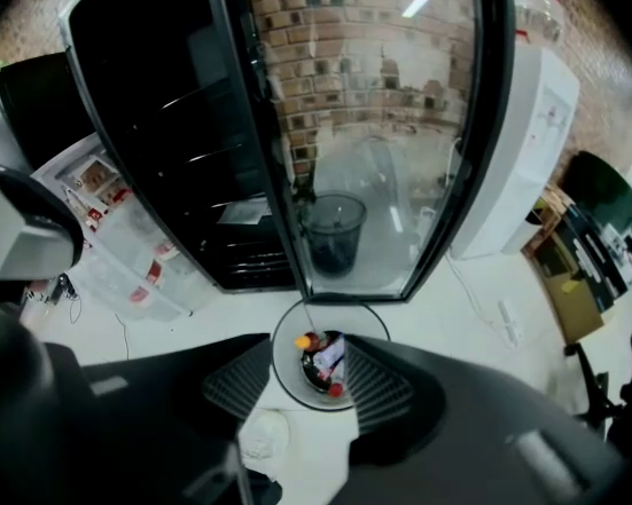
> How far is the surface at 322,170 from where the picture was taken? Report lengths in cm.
28.4cm
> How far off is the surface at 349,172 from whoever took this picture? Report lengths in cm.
28.6cm
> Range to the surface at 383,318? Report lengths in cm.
56.4cm
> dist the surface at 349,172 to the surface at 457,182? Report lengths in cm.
20.0cm
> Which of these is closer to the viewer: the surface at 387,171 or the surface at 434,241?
the surface at 387,171
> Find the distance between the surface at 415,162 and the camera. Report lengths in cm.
26.1cm
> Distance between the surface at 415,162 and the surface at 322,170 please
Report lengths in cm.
16.3cm
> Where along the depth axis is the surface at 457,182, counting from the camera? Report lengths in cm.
25.7cm
